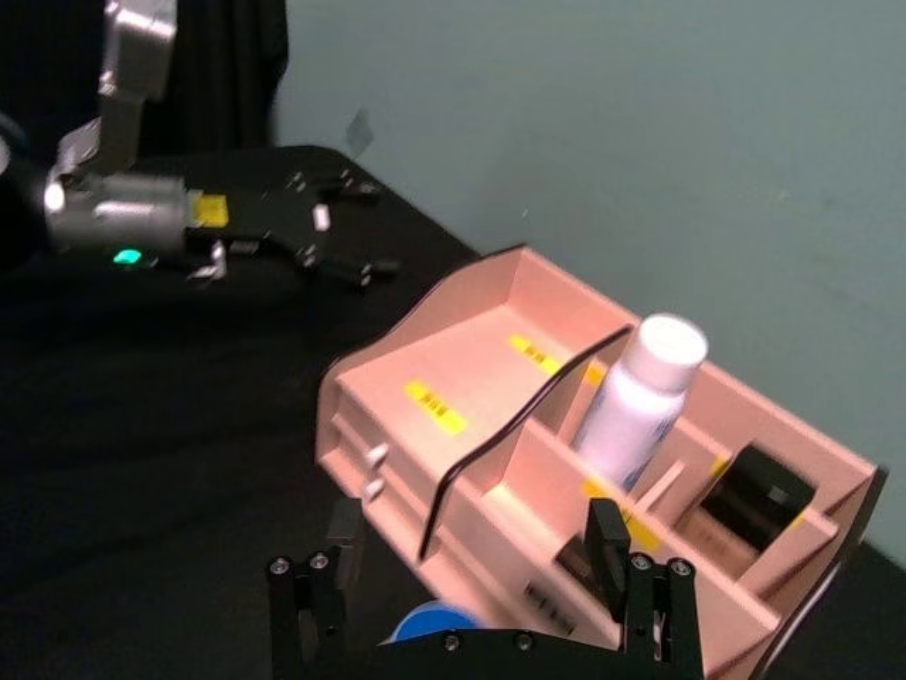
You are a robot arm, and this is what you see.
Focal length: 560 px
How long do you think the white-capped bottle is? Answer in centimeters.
9.6cm
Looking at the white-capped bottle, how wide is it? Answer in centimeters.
4.0cm
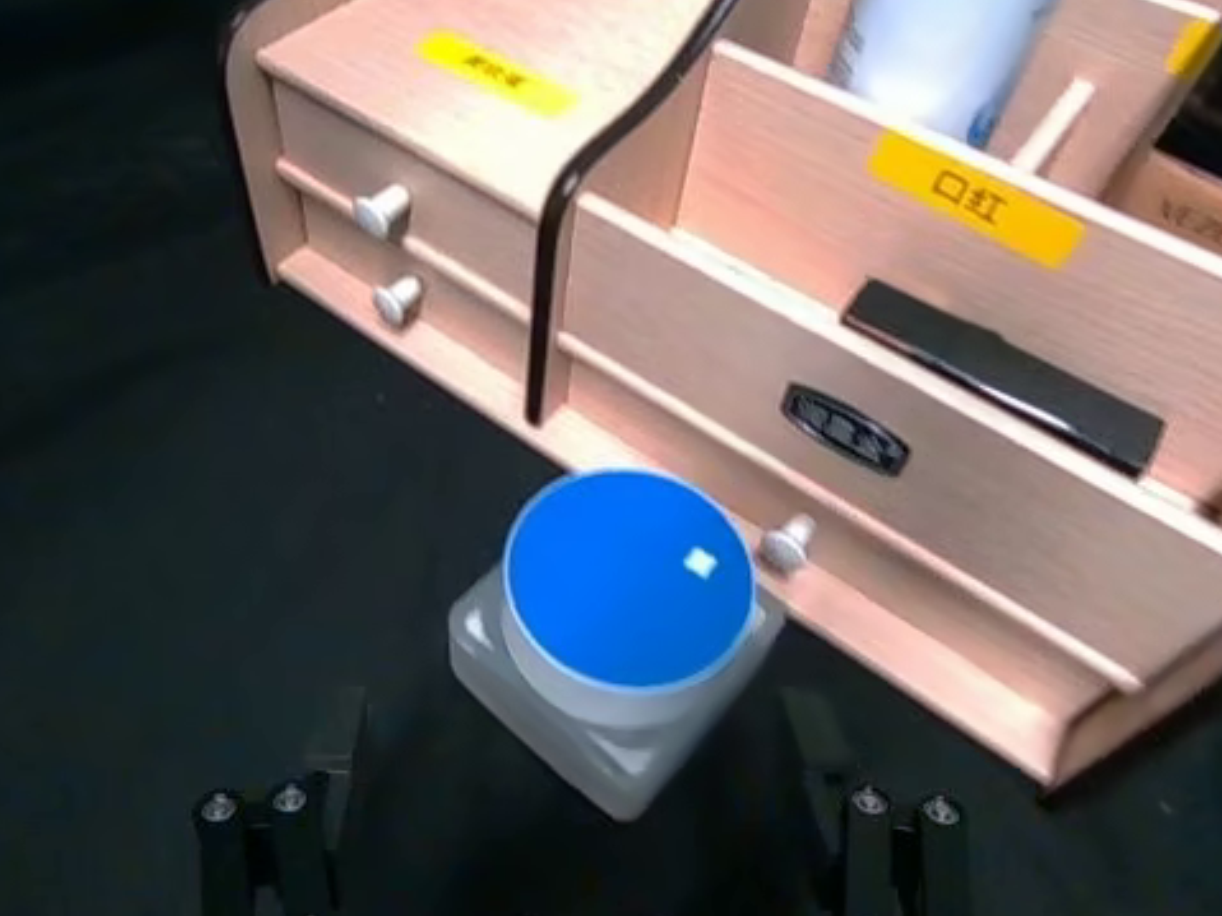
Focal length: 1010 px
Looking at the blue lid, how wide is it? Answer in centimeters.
5.2cm
